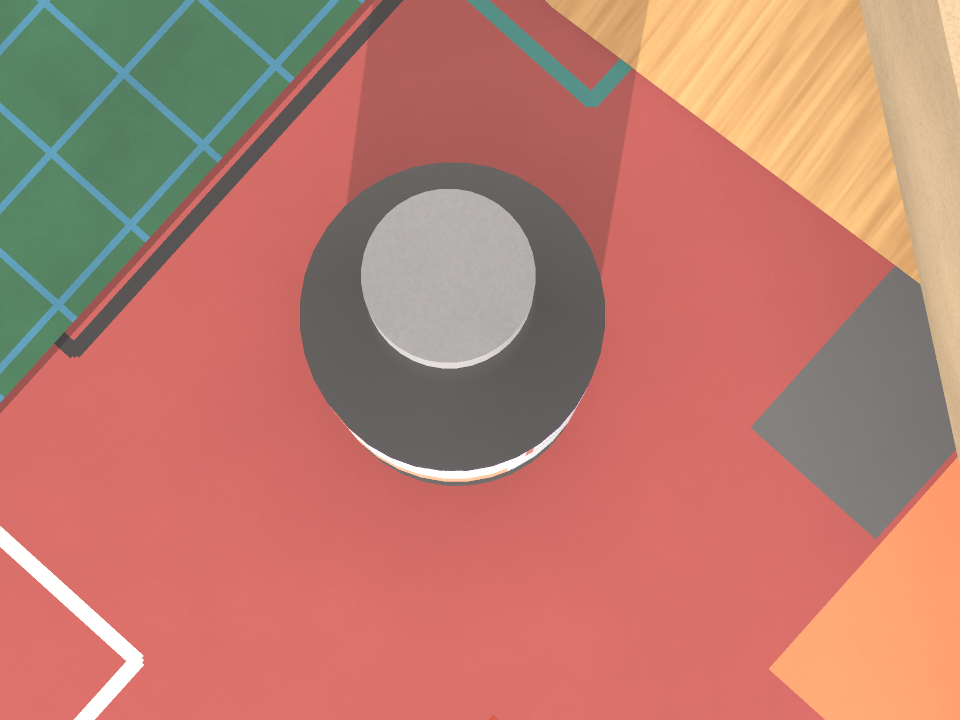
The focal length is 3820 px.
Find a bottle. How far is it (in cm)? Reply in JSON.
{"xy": [453, 321], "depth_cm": 65.4}
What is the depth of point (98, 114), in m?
1.758
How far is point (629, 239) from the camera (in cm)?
88.7
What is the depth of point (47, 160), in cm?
175.7
